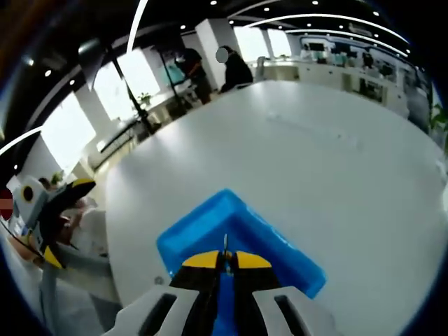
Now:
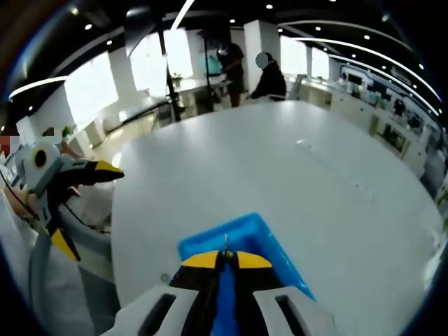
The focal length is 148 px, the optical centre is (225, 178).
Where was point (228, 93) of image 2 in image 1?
[198, 97]
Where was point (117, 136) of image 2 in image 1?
[104, 170]
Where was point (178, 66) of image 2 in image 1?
[143, 86]
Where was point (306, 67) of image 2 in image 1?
[266, 50]
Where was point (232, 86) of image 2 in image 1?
[198, 89]
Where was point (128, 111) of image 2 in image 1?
[104, 140]
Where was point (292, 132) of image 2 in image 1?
[260, 109]
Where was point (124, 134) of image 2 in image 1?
[109, 164]
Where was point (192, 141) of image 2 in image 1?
[167, 147]
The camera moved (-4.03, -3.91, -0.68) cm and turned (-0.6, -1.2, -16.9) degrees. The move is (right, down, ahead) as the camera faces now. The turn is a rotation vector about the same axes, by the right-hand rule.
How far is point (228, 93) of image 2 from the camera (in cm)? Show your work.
Match in image 1: (198, 97)
Lens distortion: too large to triangulate
Depth by eye ≈ 218.2 cm
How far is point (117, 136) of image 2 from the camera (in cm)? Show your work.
Match in image 1: (104, 170)
Lens distortion: too large to triangulate
Depth by eye ≈ 275.4 cm
